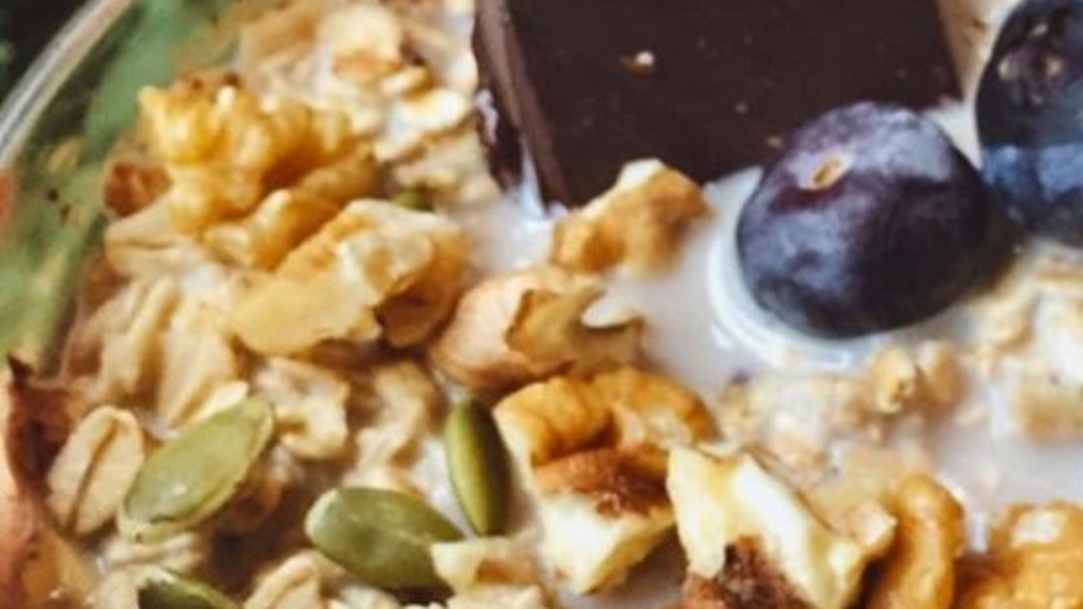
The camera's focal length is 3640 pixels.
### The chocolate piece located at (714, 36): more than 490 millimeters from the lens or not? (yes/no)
no

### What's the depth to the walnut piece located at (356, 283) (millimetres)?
Looks like 245 millimeters.

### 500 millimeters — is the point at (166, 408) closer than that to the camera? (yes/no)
yes

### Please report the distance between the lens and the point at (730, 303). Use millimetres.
It's about 254 millimeters away.

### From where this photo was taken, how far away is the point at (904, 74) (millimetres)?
Estimated at 259 millimeters.

